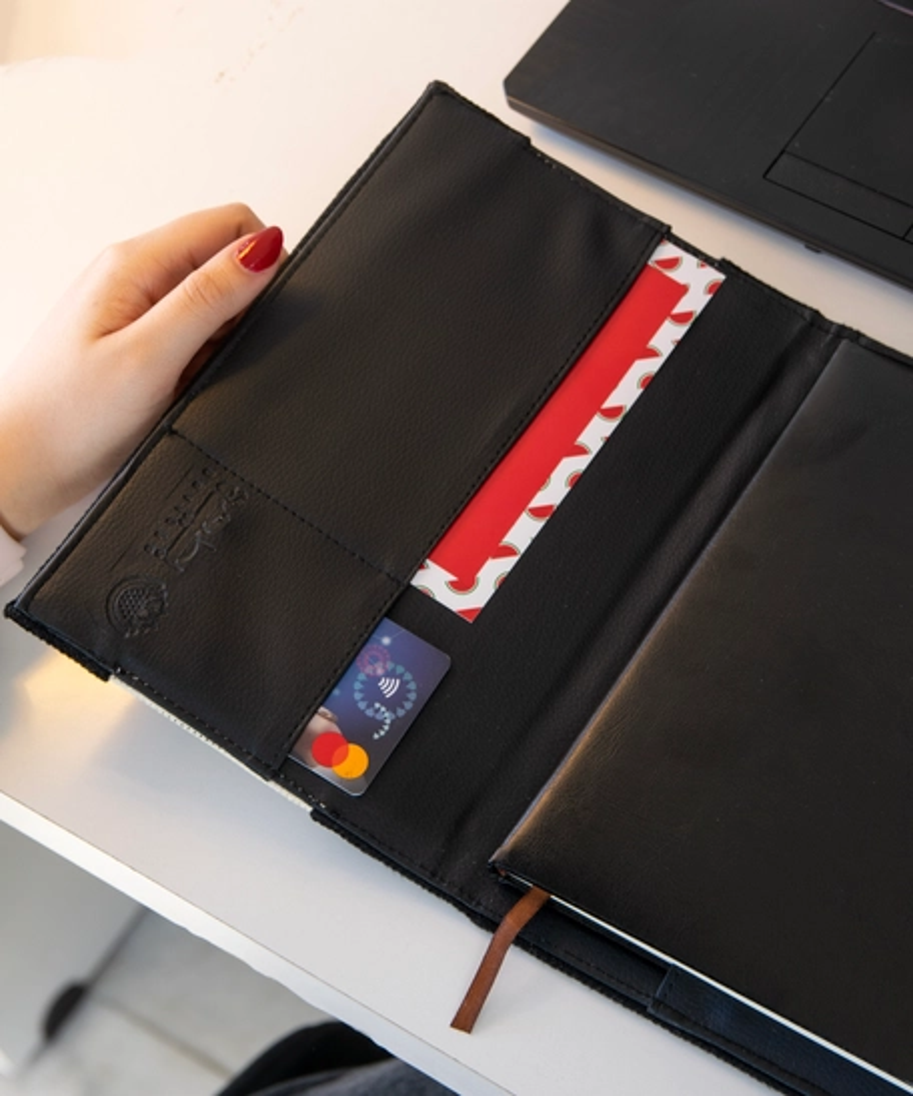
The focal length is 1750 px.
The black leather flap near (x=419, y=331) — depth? 58.9 cm
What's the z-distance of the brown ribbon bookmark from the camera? 54.3 cm
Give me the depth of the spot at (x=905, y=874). 52.4 cm
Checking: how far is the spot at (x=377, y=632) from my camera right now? 56.1 cm
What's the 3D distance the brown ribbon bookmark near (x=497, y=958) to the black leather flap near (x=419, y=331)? 20.7 cm
